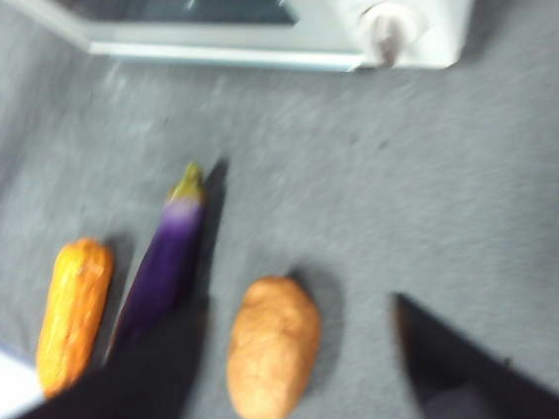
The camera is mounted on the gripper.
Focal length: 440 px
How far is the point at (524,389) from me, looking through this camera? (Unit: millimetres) The camera is 73 millimetres from the point at (524,389).
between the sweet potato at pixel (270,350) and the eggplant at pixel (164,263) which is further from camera That would be the eggplant.
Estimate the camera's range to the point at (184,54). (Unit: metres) Depth: 0.404 metres.
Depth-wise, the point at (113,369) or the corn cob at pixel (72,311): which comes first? The point at (113,369), it seems.
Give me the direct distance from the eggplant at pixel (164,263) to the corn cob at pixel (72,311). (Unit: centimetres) About 9.5 centimetres, straight-line.
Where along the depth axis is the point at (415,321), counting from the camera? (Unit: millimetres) Estimated at 100 millimetres.
